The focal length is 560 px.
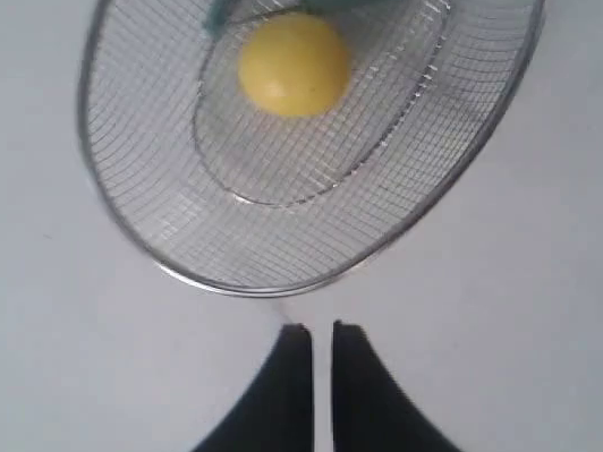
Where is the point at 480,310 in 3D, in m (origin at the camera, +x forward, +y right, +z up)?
(0.354, 0.113, -0.054)

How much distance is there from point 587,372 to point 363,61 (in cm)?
23.8

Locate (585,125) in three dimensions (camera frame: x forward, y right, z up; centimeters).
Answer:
(34.1, 17.5, 6.2)

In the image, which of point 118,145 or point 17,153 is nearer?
point 118,145

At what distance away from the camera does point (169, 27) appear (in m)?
0.328

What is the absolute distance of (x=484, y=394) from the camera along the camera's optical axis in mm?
355

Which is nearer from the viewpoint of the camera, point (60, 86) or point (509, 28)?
point (509, 28)

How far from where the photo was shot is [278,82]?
0.298 m

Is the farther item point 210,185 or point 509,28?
point 210,185

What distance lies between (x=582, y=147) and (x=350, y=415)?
317mm

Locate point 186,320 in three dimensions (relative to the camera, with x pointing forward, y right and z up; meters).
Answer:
(0.377, -0.077, -0.063)

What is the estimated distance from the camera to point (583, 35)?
338 millimetres

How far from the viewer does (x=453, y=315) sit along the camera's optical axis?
1.167 feet

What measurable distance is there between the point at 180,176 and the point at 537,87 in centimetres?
22.9

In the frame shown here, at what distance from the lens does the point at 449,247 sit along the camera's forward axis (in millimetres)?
355

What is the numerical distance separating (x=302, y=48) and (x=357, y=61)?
6.1 cm

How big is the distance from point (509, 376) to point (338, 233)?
0.140 meters

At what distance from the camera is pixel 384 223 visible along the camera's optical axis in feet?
1.149

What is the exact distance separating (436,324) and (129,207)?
0.202 metres

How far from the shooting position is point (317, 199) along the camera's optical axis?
353 millimetres

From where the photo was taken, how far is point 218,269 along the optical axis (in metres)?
0.338
